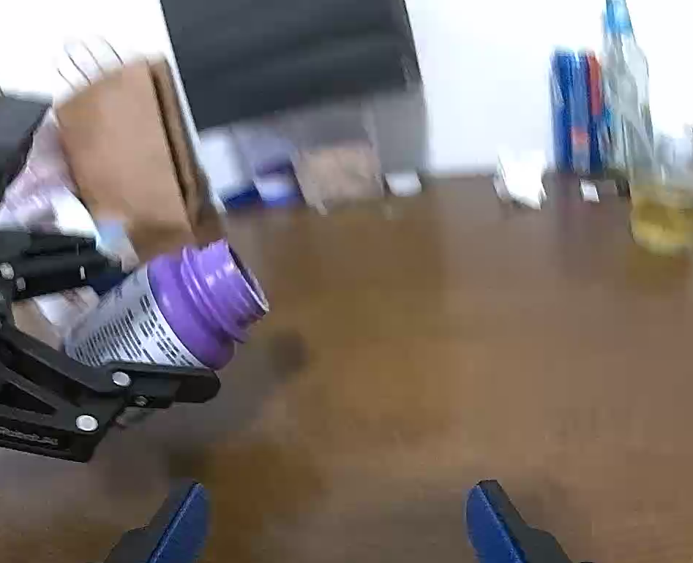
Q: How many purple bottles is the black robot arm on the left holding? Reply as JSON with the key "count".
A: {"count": 1}
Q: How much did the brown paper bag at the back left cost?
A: Can't tell from the photo
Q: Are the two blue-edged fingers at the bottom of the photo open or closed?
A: Open, with nothing between them
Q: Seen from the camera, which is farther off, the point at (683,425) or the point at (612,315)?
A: the point at (612,315)
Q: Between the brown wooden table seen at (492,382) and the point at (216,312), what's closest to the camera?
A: the point at (216,312)
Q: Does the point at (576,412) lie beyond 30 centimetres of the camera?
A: nope
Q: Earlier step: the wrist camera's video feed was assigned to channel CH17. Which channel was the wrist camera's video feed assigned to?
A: CH17
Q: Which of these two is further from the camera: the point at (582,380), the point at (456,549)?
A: the point at (582,380)
